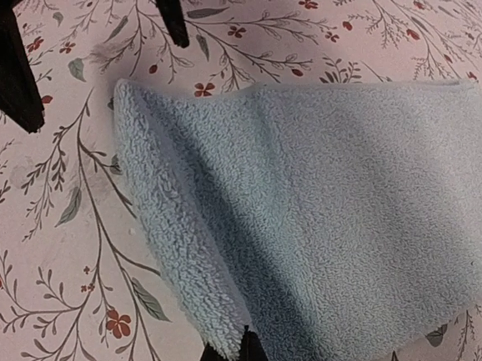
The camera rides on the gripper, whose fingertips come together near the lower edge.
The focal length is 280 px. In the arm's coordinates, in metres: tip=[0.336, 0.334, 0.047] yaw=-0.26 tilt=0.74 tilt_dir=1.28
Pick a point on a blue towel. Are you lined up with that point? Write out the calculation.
Blue towel: pixel (321, 217)
Where the gripper would land, going straight down: (234, 343)
Error right in the picture ≈ 0.045 m
Error up in the picture ≈ 0.052 m
Picture right, in the arm's axes = (cos(yaw), sin(yaw)) = (cos(-0.26), sin(-0.26)) = (0.966, -0.257)
Picture up, in the arm's axes = (-sin(yaw), cos(yaw)) = (0.257, 0.966)
Move = error right × picture right + error up × picture up = 0.045 × (0.966, -0.257) + 0.052 × (0.257, 0.966) = (0.057, 0.039) m
New position = tip + move = (0.336, 0.334) + (0.057, 0.039) = (0.393, 0.373) m
Length of the move = √(0.057² + 0.039²) = 0.069 m
Lined up (within 0.02 m)? 0.069 ≥ 0.02, so no
